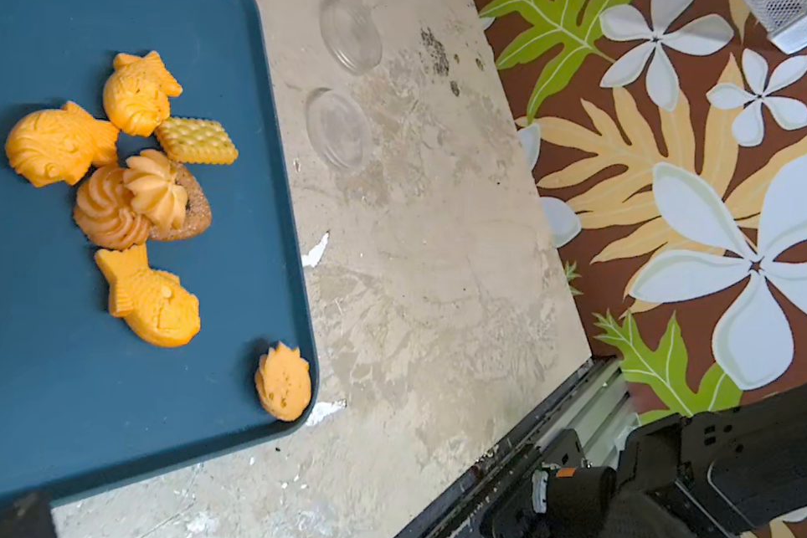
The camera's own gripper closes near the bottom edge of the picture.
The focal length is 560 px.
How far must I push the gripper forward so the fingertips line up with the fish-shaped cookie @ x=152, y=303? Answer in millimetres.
Around 172 millimetres forward.
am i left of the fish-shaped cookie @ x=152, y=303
nope
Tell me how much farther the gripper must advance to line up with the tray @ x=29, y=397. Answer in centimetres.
Close to 12.4 centimetres.
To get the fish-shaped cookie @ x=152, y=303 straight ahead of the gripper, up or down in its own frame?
The gripper should go down.
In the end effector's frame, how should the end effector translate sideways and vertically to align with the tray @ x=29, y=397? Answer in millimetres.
Move the gripper 132 millimetres left and 92 millimetres down.
